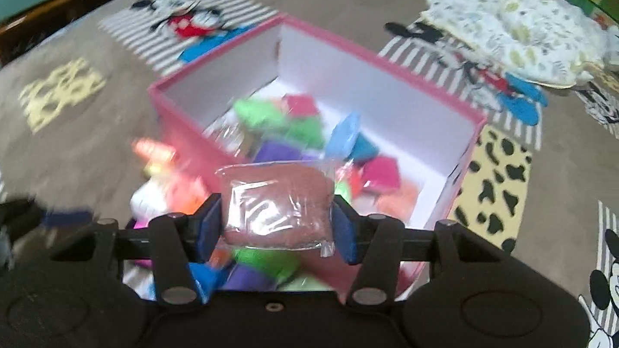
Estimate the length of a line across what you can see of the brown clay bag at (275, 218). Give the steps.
True span ~ 3.6 cm
Endpoints: (275, 162), (276, 250)
Apparent span = sqrt((276 - 275)**2 + (250 - 162)**2) = 88 px
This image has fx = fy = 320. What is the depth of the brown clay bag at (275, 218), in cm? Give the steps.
Distance from the camera = focal length * true span / apparent span = 320 * 3.6 / 88 = 13.1 cm
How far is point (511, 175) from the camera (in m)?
0.36
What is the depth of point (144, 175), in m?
0.34
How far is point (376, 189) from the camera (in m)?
0.32
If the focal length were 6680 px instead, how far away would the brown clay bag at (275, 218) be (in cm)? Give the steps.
Distance from the camera = focal length * true span / apparent span = 6680 * 3.6 / 88 = 273.3 cm
